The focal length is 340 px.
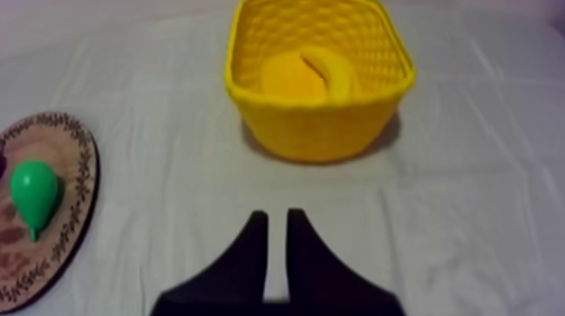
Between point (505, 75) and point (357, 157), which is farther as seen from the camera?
point (505, 75)

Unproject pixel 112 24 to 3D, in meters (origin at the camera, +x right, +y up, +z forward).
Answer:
(-0.337, 0.264, 0.571)

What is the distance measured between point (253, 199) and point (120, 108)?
244mm

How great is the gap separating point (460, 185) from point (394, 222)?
9.4cm

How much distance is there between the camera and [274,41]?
0.448 m

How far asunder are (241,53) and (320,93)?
115 millimetres

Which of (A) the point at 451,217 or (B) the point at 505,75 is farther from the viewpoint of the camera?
(B) the point at 505,75

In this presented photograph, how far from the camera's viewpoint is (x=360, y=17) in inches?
15.98

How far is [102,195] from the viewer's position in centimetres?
35.1

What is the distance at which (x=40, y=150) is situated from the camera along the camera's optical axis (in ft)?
1.298

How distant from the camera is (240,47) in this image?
36.6 cm

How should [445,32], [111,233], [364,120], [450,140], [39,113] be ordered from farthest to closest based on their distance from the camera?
[445,32], [39,113], [450,140], [111,233], [364,120]

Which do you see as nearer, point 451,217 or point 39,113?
point 451,217

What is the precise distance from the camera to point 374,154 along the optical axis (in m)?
0.368

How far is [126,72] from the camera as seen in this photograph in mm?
481

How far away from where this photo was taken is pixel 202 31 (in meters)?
0.526

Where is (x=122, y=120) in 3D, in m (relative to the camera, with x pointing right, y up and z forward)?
(-0.215, 0.050, 0.418)

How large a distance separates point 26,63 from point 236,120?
52.5 centimetres

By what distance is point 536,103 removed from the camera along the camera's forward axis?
410mm

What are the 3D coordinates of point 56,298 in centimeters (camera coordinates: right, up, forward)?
(-24.1, -14.7, 27.8)

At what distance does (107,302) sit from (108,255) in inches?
2.00

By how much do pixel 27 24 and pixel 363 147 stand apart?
722mm

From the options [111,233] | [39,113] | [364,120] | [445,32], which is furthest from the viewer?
[445,32]
